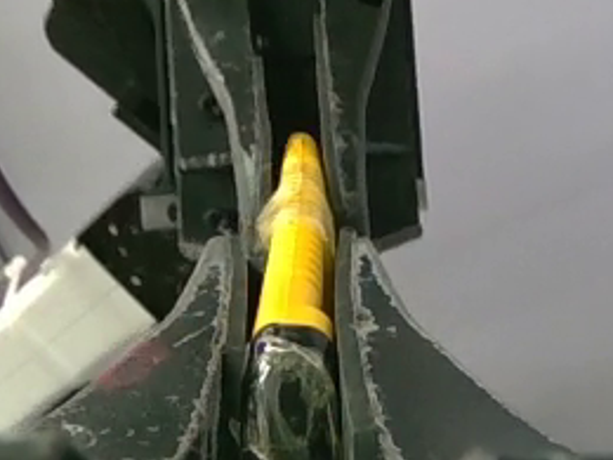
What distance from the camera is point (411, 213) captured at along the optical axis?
0.823 ft

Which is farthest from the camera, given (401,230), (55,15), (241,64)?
(55,15)

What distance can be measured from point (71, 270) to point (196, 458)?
34.8cm

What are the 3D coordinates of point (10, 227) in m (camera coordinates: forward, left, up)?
(0.773, 0.245, 0.003)

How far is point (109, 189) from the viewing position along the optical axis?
0.761m

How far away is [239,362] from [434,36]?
2.041 feet

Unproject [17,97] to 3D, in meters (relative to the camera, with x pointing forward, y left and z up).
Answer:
(0.732, 0.230, 0.106)

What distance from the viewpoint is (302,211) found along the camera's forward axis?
0.157m

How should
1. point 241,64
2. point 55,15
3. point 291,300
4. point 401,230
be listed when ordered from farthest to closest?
point 55,15
point 401,230
point 241,64
point 291,300

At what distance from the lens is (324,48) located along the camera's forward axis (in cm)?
21.8

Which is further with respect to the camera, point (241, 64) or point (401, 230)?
point (401, 230)

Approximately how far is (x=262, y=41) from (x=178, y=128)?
33mm

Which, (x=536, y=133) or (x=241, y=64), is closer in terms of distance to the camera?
(x=241, y=64)

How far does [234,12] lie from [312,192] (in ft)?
0.239

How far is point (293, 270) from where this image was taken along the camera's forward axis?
0.414 ft

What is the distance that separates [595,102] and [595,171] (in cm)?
5.7

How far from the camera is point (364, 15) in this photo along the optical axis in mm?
225

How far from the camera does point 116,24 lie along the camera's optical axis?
0.328m

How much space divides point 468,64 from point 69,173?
332 mm

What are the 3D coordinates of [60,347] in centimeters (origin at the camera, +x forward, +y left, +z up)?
(44.0, 11.4, -5.4)

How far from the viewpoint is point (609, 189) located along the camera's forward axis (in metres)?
0.737

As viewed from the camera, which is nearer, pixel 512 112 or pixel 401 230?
pixel 401 230

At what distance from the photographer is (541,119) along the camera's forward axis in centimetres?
71.5
